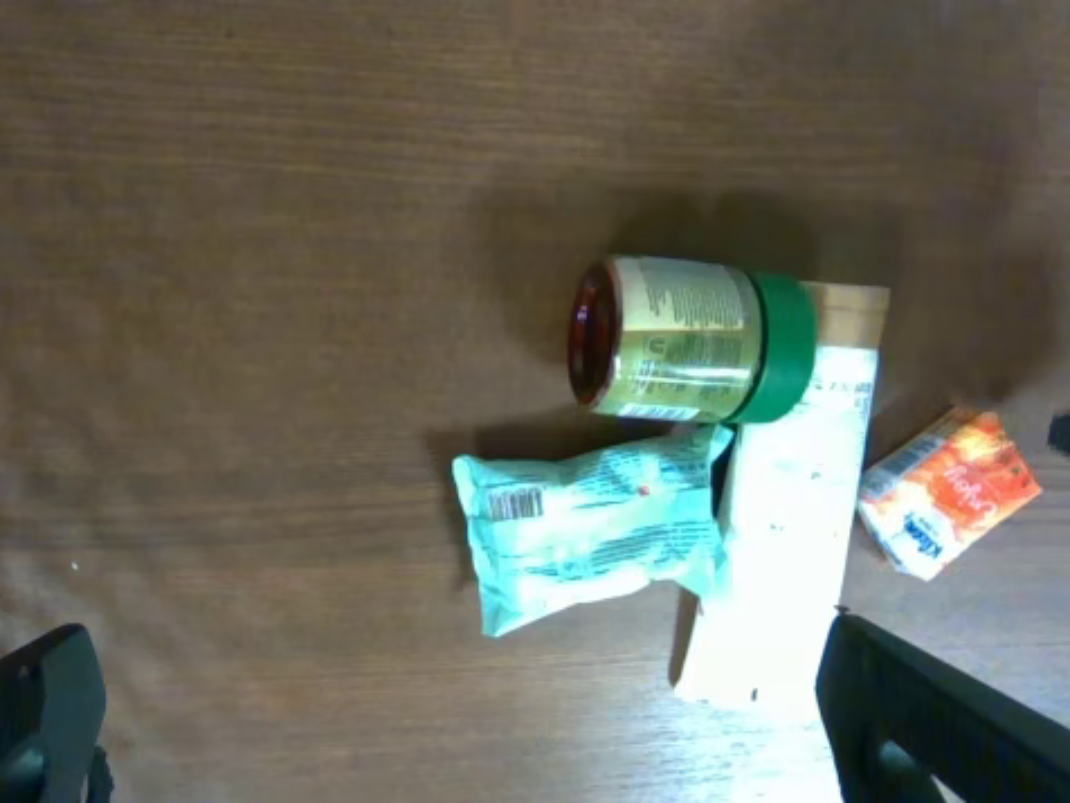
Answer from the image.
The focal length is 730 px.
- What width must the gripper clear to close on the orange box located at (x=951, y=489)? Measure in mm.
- That'd be about 54 mm.
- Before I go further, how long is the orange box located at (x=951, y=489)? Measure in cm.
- I make the orange box located at (x=951, y=489) about 7.9 cm.
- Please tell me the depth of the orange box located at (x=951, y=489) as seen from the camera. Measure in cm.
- 34.5 cm or so.
